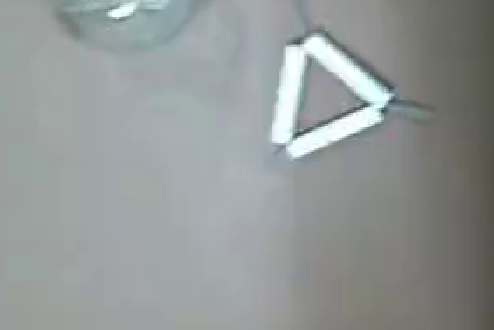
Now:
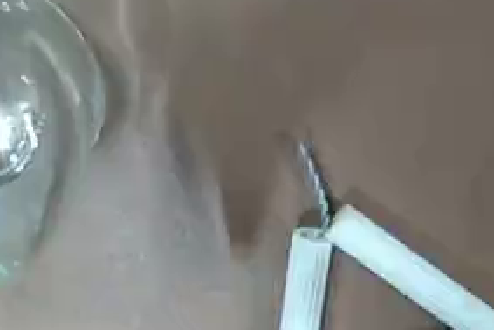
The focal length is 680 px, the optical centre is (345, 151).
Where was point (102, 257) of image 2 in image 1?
[189, 56]
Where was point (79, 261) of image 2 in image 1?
[177, 58]
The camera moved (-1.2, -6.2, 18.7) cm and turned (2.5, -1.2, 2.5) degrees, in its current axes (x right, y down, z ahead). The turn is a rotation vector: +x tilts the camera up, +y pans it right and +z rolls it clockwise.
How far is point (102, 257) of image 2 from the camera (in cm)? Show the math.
In image 1: (189, 56)
Lens distortion: small
Corrected for the turn = (189, 56) rotated by (-2.5, 1.2, -2.5) degrees = (201, 93)
Shift in y = 93 - 257 = -164 px
Pixels from centre = 93 - 151 = -58 px
Depth = (focal length * move down - pixels from centre * move ahead) / shift = (680 * (-6.2) - (-58) * 18.7) / (-164) = (-4216 - (-1084.6)) / (-164) = -3131.4 / (-164) = 19.1 cm
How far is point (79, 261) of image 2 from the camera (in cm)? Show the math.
In image 1: (177, 58)
Lens distortion: small
Corrected for the turn = (177, 58) rotated by (-2.5, 1.2, -2.5) degrees = (190, 95)
Shift in y = 95 - 261 = -166 px
Pixels from centre = 95 - 151 = -56 px
Depth = (focal length * move down - pixels from centre * move ahead) / shift = (680 * (-6.2) - (-56) * 18.7) / (-166) = (-4216 - (-1047.2)) / (-166) = -3168.8 / (-166) = 19.1 cm
